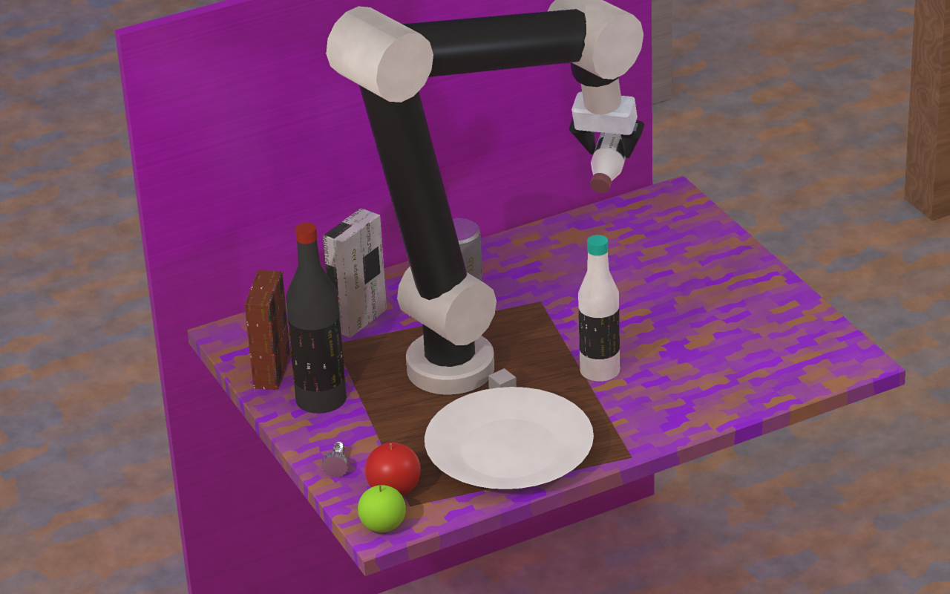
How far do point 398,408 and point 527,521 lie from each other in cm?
97.0

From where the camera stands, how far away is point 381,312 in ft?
13.842

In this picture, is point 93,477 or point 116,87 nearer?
point 93,477

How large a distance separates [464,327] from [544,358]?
0.177 m

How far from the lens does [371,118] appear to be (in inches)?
147.86

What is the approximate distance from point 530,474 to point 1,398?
183.8cm

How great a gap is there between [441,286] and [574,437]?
29.3 centimetres

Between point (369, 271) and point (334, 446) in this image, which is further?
point (369, 271)

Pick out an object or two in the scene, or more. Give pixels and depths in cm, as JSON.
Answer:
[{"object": "bolt", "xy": [335, 461], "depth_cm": 386.2}]

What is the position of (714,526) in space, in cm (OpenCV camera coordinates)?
(43.8, 42.1, 495.9)

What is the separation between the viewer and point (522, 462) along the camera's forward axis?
152.81 inches

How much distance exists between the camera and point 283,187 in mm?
4309

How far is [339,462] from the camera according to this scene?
3862 mm

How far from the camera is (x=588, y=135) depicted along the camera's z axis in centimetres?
408.9

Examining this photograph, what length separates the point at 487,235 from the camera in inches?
179.19

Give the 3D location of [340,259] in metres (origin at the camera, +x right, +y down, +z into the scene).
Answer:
(-0.204, -0.057, 4.092)

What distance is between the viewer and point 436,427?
3.933m
